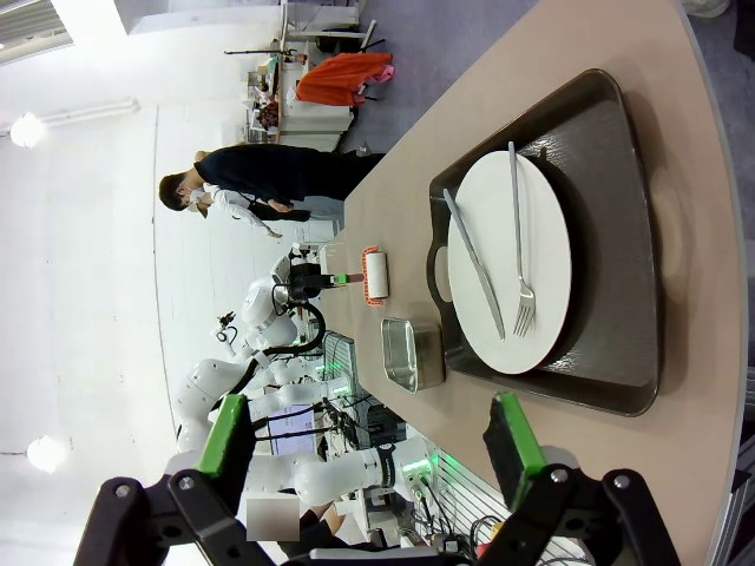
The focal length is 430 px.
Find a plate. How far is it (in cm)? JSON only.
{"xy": [484, 197], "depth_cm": 51.3}
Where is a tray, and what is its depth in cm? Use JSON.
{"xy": [575, 135], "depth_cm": 36.7}
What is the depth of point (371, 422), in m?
2.220
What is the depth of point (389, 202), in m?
0.928
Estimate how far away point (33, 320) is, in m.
3.269
